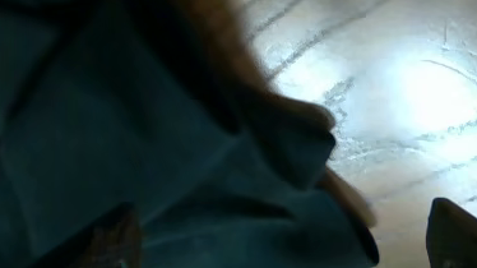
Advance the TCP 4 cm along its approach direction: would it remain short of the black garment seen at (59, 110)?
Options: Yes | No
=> No
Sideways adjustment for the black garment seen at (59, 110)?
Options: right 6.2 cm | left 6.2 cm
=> left 6.2 cm
